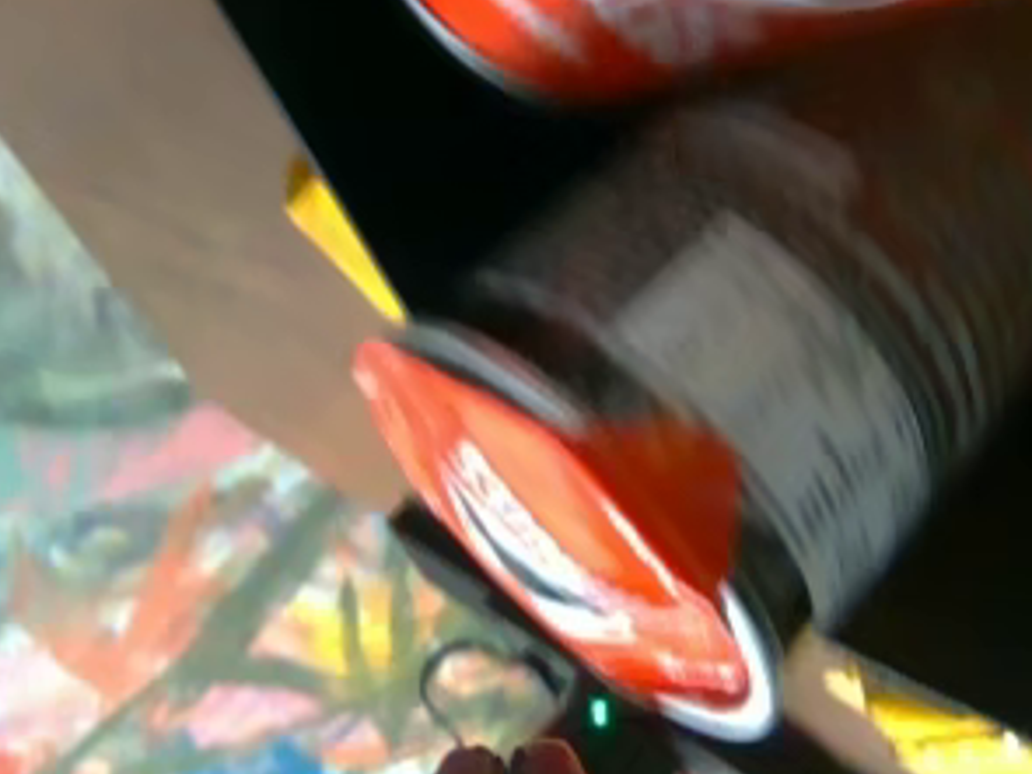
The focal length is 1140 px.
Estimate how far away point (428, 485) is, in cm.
16.0
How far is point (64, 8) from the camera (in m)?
0.492
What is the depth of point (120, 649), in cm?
131.2
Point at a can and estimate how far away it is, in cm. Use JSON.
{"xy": [687, 408], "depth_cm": 12.1}
